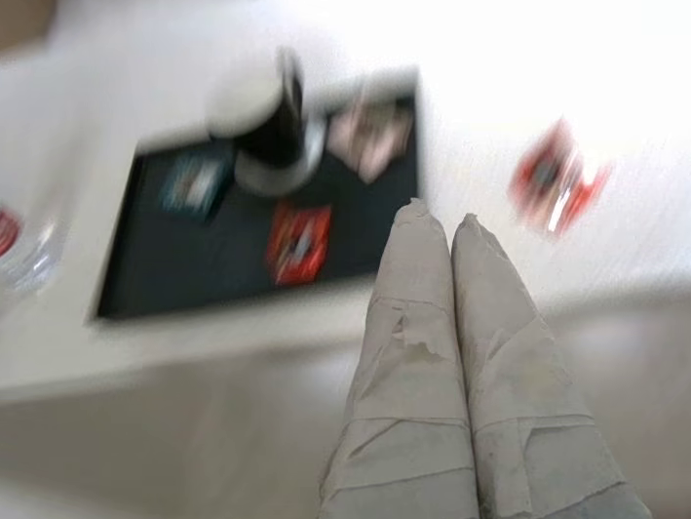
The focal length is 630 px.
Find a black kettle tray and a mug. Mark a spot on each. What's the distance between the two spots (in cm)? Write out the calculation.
Black kettle tray: at (185, 264), depth ≈ 65.4 cm
Mug: at (255, 100), depth ≈ 60.8 cm
Gap across the image ≈ 17.8 cm
Depth gap = 65.4 − 60.8 = 4.6 cm
Straight-line distance = √(gap across the image² + depth gap²) = √(17.8² + 4.6²) = 18.4 cm
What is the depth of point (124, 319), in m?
0.637
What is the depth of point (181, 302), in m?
0.628
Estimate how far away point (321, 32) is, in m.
0.830
